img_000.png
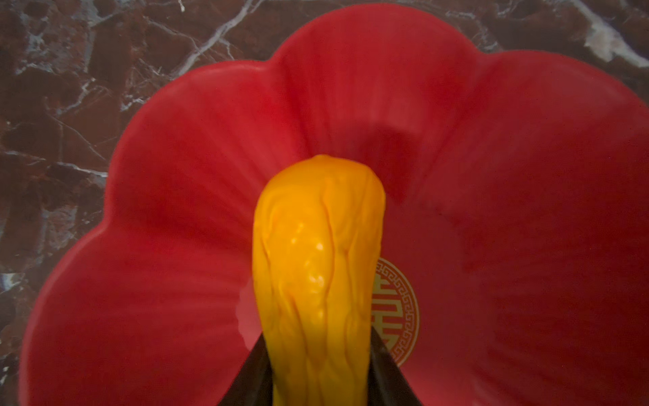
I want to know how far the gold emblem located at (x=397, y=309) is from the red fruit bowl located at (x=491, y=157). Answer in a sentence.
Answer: In the real scene, the gold emblem located at (x=397, y=309) and the red fruit bowl located at (x=491, y=157) are separated by 0.085 m, point to point.
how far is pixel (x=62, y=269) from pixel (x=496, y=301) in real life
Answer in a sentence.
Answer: Between pixel (x=496, y=301) and pixel (x=62, y=269), the distance is 0.197 m.
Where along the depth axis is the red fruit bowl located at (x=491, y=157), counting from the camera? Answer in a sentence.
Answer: From where the picture was taken, the red fruit bowl located at (x=491, y=157) is about 0.109 m away.
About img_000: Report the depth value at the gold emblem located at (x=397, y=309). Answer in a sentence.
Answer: The camera is separated from the gold emblem located at (x=397, y=309) by 0.123 m.
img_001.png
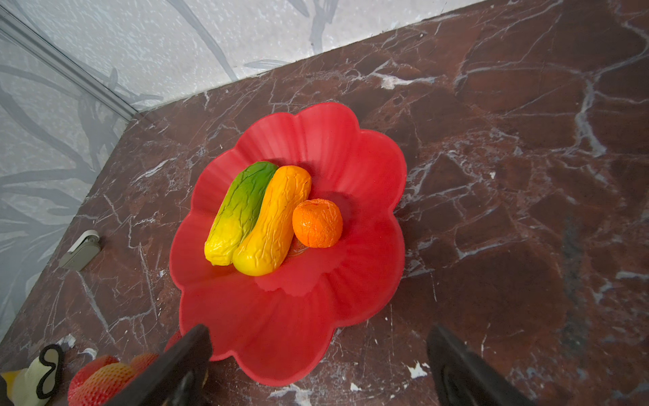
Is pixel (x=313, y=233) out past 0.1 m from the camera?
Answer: yes
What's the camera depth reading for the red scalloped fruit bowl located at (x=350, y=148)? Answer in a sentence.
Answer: Measured from the camera, the red scalloped fruit bowl located at (x=350, y=148) is 0.236 m away.
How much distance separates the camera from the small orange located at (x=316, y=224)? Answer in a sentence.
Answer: The picture puts the small orange located at (x=316, y=224) at a depth of 0.204 m.
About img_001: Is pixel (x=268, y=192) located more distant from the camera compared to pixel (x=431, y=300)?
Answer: yes
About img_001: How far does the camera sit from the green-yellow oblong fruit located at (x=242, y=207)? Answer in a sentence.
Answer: The green-yellow oblong fruit located at (x=242, y=207) is at a depth of 0.248 m.
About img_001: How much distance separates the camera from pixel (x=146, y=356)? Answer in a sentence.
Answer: Pixel (x=146, y=356) sits 0.243 m from the camera.
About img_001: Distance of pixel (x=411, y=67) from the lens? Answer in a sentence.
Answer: Pixel (x=411, y=67) is at a depth of 0.293 m.
